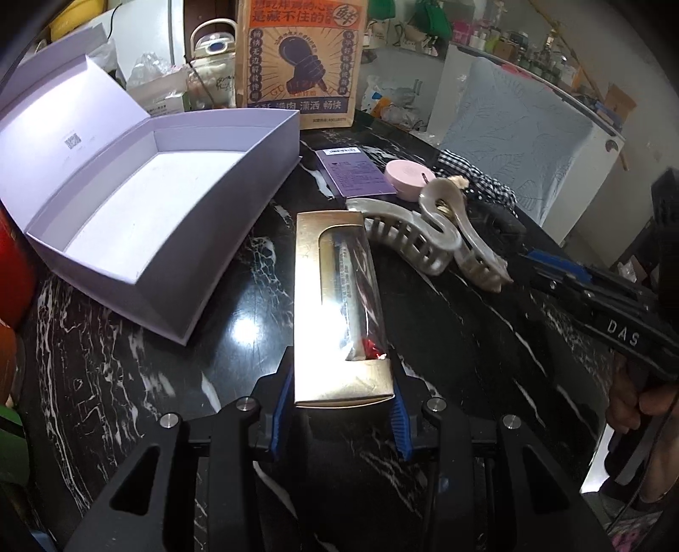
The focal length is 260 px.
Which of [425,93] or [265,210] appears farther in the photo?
[425,93]

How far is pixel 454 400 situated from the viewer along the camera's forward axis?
12.9cm

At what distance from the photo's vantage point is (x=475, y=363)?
14.3 centimetres

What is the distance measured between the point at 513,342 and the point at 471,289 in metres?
0.052

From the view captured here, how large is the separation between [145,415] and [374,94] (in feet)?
7.323

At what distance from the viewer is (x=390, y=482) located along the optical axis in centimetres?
10.2

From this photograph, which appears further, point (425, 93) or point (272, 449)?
point (425, 93)

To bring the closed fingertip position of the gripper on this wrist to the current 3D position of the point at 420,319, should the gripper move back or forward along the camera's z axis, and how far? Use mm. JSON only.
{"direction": "forward", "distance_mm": 28}

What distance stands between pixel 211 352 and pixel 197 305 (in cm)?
3.0

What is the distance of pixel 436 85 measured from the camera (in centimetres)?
147.9

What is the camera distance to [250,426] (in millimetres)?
70

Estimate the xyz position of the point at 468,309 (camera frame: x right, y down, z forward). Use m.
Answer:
(0.091, 0.016, 0.166)

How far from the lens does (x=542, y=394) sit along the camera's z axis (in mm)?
130

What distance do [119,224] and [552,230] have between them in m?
1.792

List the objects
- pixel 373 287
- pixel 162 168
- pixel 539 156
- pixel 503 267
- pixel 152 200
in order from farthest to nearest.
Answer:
pixel 539 156, pixel 162 168, pixel 152 200, pixel 503 267, pixel 373 287

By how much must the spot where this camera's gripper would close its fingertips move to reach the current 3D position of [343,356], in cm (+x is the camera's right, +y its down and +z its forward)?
(0.2, -1.0, -3.9)

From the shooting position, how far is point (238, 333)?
143mm

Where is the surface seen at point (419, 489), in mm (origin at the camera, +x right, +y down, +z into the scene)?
(42, 104, 100)

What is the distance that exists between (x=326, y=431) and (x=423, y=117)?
218.9 cm

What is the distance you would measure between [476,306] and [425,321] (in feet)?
0.150

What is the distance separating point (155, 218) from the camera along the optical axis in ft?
0.619

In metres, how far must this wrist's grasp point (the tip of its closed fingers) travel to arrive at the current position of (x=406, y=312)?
0.056

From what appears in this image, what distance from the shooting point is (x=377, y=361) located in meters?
0.093

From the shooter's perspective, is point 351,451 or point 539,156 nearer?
point 351,451

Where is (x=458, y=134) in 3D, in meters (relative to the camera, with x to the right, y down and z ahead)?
(0.381, -0.487, 0.662)

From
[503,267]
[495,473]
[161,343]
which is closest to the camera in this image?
[495,473]

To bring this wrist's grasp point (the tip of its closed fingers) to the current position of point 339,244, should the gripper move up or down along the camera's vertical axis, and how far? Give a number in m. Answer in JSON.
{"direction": "up", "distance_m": 0.055}
